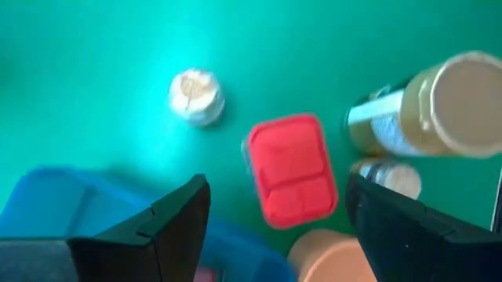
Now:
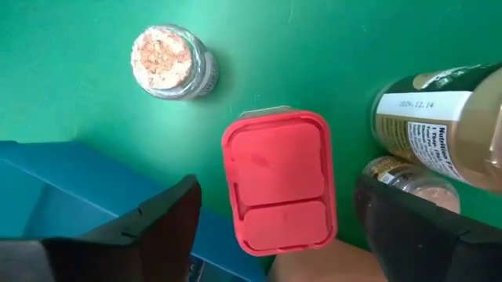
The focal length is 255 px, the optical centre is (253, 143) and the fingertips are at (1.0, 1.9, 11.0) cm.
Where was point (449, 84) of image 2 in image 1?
[390, 90]
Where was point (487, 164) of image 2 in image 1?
[421, 131]
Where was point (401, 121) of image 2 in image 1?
[367, 122]
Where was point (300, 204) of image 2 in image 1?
[309, 181]
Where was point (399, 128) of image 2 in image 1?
[366, 128]
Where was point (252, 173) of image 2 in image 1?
[272, 159]
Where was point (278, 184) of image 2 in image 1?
[291, 165]
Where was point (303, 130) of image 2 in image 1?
[304, 126]
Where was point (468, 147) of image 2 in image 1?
[409, 123]
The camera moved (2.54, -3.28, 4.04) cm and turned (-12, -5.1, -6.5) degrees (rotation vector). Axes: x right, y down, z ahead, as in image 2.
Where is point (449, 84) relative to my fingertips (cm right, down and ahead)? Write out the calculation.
Same point in image 1: (390, 90)
Lens distortion: small
Without the rotation = (390, 90) rotated by (12, 5.1, 6.5) degrees = (440, 46)
Parallax in y = 46 - 84 = -38 px
Pixels from centre = 46 - 143 = -97 px
Depth = (focal length * move down - pixels from centre * move ahead) / parallax = (255 * (-3.28) - (-97) * 4.04) / (-38) = (-836.4 - (-391.88)) / (-38) = -444.52 / (-38) = 11.7 cm
Right of the camera = (x - centre x) * depth / focal length = (449 - 253) * 11.7 / 255 = 9.0 cm
Down from the camera = (y - centre y) * depth / focal length = (84 - 143) * 11.7 / 255 = -2.7 cm
Offset = (right, down, depth) - fingertips = (9.0, -2.7, 11.7) - (1.0, 1.9, 11.0) = (8.0, -4.6, 0.7) cm
Between the fingers? no
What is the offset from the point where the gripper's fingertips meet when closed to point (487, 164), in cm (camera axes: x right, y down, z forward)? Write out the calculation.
Same point in image 1: (421, 131)
Lens distortion: small
Without the rotation = (421, 131) rotated by (12, 5.1, 6.5) degrees = (464, 96)
Parallax in y = 96 - 164 = -68 px
Pixels from centre = 96 - 143 = -47 px
Depth = (focal length * move down - pixels from centre * move ahead) / parallax = (255 * (-3.28) - (-47) * 4.04) / (-68) = (-836.4 - (-189.88)) / (-68) = -646.52 / (-68) = 9.5 cm
Right of the camera: about 8.9 cm
Down from the camera: about 0.8 cm
Offset = (right, down, depth) - fingertips = (8.9, 0.8, 9.5) - (1.0, 1.9, 11.0) = (7.9, -1.1, -1.5) cm
Between the fingers? no
